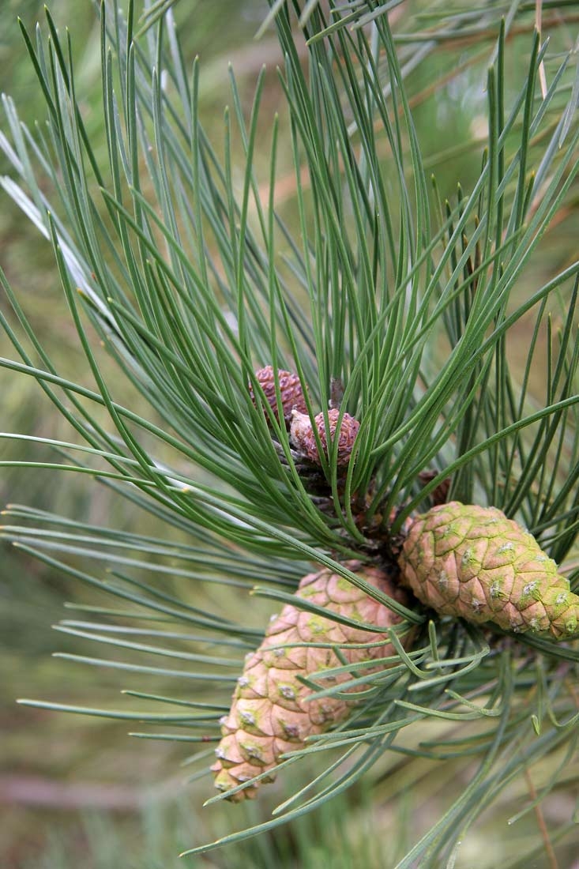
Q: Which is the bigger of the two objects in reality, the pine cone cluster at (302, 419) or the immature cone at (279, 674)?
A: the immature cone
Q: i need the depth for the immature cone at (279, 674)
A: approx. 10.9 in
